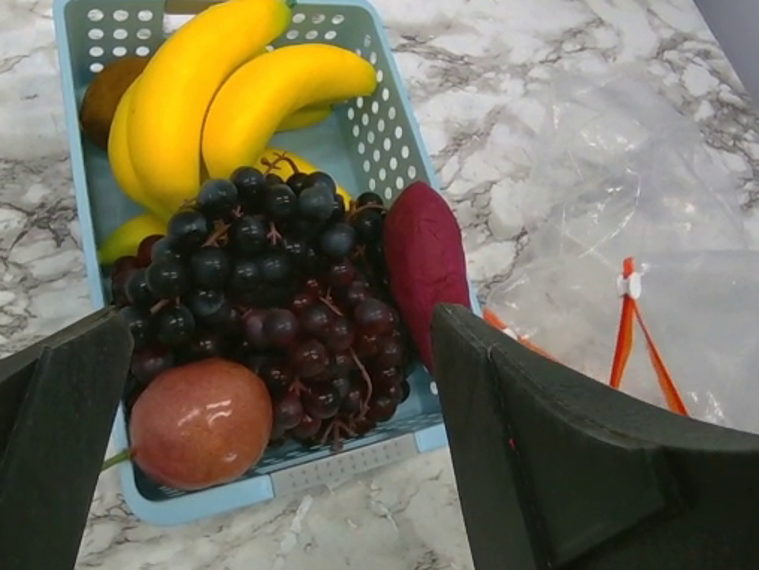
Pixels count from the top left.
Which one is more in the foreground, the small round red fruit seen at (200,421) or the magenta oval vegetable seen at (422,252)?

small round red fruit

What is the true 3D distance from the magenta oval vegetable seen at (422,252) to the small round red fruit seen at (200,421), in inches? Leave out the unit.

5.7

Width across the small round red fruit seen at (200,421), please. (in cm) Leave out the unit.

6.4

